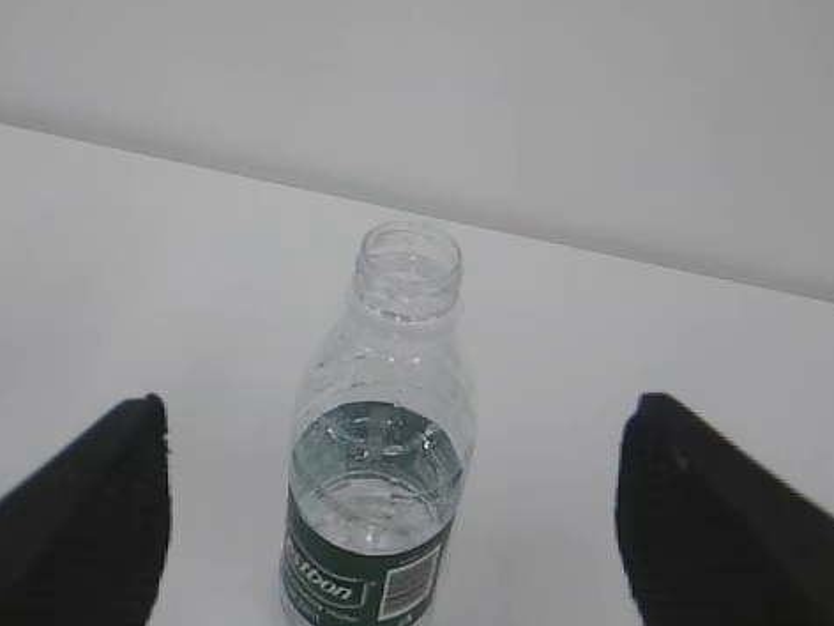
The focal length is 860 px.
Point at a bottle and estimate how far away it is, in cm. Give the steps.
Position in the image: (380, 471)
Endpoints: (294, 431), (473, 450)
Size in pixels = √((473 - 294)² + (450 - 431)²) = 180 px
Actual size ≈ 5.9 cm
Distance from the camera = focal length · actual size / size in pixels = 860 · 5.9 / 180 = 28.2 cm
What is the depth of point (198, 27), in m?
0.55
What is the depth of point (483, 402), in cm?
44.2
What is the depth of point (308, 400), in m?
0.27
